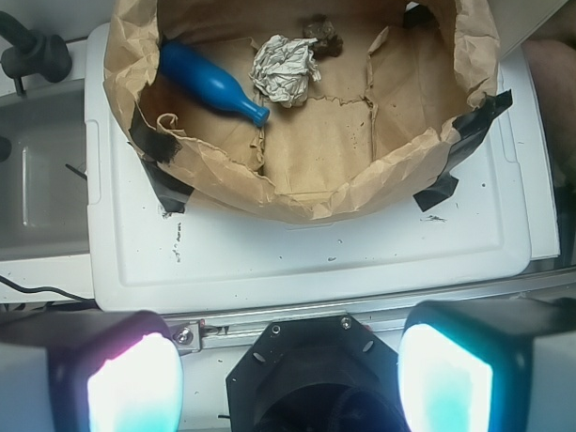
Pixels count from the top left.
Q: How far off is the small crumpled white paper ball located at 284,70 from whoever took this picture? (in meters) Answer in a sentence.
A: The camera is separated from the small crumpled white paper ball located at 284,70 by 0.269m.
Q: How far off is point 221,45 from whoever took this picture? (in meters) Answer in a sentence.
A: The camera is separated from point 221,45 by 0.287m.
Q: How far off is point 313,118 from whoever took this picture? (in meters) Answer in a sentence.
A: The camera is separated from point 313,118 by 0.286m.
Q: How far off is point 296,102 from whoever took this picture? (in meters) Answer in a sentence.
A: The camera is separated from point 296,102 by 0.283m.
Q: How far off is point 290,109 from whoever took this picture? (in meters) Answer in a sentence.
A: The camera is separated from point 290,109 by 0.286m.
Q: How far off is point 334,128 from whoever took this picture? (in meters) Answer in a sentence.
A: The camera is separated from point 334,128 by 0.286m.
